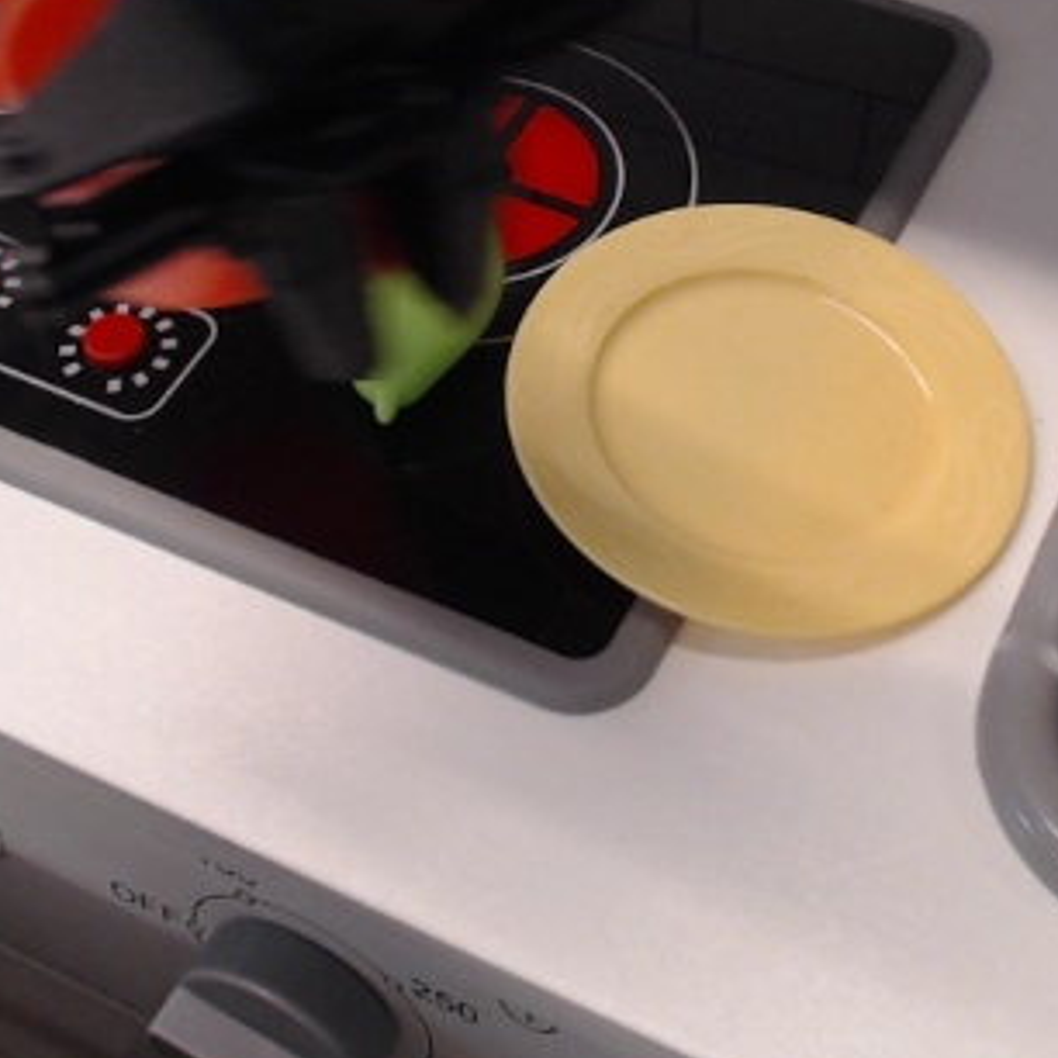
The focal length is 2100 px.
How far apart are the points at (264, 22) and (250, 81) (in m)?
0.010
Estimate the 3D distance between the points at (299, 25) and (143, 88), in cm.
2.3
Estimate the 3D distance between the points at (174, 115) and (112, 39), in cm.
1.8
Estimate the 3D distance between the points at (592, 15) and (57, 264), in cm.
8.8
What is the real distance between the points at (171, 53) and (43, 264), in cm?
3.3
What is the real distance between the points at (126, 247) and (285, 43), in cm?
4.0
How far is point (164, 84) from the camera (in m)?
0.277
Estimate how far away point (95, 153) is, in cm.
27.1
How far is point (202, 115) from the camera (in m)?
0.274
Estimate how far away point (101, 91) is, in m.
0.277
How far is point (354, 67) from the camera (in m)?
0.279
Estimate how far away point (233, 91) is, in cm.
27.6
